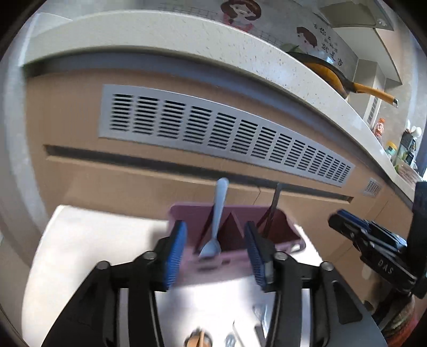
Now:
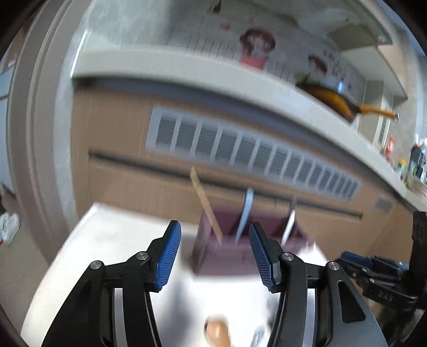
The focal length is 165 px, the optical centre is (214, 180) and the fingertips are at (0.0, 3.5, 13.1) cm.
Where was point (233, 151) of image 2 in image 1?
[207, 131]
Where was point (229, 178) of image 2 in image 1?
[203, 163]
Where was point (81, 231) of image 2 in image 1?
[50, 234]
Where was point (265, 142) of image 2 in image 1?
[249, 121]
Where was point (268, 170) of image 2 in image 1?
[251, 151]
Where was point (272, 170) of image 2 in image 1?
[256, 152]
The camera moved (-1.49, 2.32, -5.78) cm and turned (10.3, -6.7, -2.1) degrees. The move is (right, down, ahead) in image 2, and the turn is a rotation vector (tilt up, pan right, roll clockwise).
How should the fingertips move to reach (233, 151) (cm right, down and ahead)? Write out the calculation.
Same point in image 1: (207, 131)
Lens distortion: too large to triangulate
Estimated depth ≈ 29.9 cm
Right of the camera = (x − centre x) × depth ÷ focal length = (233 − 214) × 29.9 ÷ 165 = 3.4 cm
Down from the camera = (y − centre y) × depth ÷ focal length = (151 − 180) × 29.9 ÷ 165 = -5.3 cm
Offset = (right, down, depth) − fingertips = (3.4, -5.3, 29.9) − (0.0, 3.5, 13.1) = (3.4, -8.8, 16.8) cm
If I closed now, would that point be between the fingertips? no
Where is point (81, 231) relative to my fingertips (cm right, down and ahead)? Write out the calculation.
Same point in image 1: (50, 234)
Lens distortion: too large to triangulate
Estimated depth ≈ 21.6 cm
Right of the camera ≈ -24.3 cm
Down from the camera ≈ 9.4 cm
Offset = (right, down, depth) − fingertips = (-24.3, 9.4, 21.6) − (0.0, 3.5, 13.1) = (-24.3, 5.9, 8.5) cm
If I closed now, would that point be between the fingertips? no
